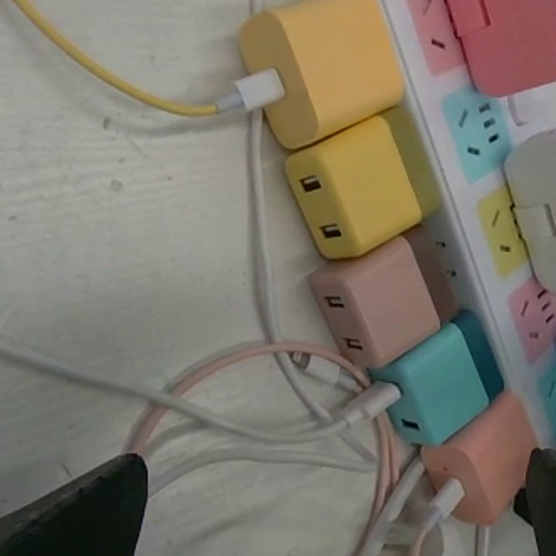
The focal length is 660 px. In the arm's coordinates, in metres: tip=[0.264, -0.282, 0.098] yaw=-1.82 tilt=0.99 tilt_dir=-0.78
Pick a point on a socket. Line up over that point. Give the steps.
Socket: at (472, 115)
Going straight down, the gripper lands at: (179, 420)
Error right in the image ~ 0.106 m
Error up in the image ~ 0.115 m
Image right, in the arm's axes = (cos(yaw), sin(yaw)) = (cos(-1.82), sin(-1.82)) = (-0.247, -0.969)
Image up, in the arm's axes = (-sin(yaw), cos(yaw)) = (0.969, -0.247)
Move = error right * image right + error up * image up = 0.106 * (-0.247, -0.969) + 0.115 * (0.969, -0.247) = (0.085, -0.131) m
New position = tip + move = (0.264, -0.282) + (0.085, -0.131) = (0.349, -0.413) m
Length of the move = sqrt(0.085**2 + (-0.131)**2) = 0.156 m
Lined up already (within 0.02 m)? 0.156 >= 0.02, so no
